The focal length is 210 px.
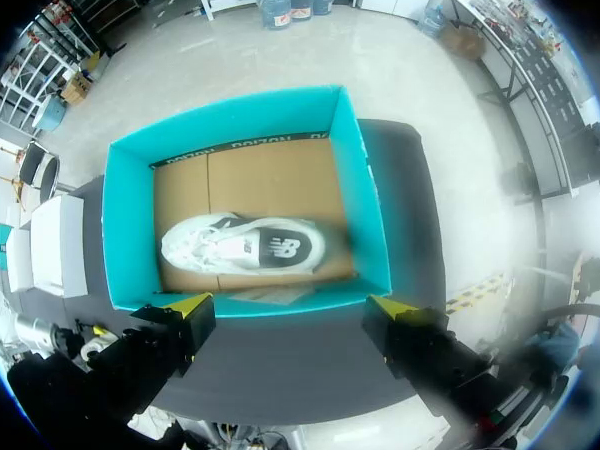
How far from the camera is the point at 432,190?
1.291 feet

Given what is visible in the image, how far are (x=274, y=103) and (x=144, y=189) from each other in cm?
31.5

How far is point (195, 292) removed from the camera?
365 mm

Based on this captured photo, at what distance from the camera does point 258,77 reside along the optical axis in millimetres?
418

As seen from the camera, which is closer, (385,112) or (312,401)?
(312,401)

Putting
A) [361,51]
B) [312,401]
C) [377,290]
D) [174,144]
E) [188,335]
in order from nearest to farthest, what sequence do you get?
[188,335] < [377,290] < [174,144] < [312,401] < [361,51]

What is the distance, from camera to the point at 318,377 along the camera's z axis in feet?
1.178

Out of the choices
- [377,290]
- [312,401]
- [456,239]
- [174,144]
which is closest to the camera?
[377,290]

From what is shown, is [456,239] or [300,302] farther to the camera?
[456,239]

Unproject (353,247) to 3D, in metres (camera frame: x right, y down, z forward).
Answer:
(0.094, 0.040, 0.362)

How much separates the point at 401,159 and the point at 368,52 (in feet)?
1.193

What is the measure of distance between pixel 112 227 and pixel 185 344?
0.316 metres

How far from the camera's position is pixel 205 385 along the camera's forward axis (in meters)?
0.352

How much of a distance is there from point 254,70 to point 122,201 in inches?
16.94

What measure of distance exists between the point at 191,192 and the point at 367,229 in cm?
33.6

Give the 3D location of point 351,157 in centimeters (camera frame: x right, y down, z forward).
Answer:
(7.5, -9.7, 28.9)

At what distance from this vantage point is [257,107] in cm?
27.4

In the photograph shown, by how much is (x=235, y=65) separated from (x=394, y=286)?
2.134 feet

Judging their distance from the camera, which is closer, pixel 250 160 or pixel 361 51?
pixel 250 160

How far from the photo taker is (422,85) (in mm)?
433

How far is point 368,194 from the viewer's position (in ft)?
0.829

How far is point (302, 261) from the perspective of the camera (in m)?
0.322

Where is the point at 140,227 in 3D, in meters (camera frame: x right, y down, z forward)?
(-0.310, 0.007, 0.326)
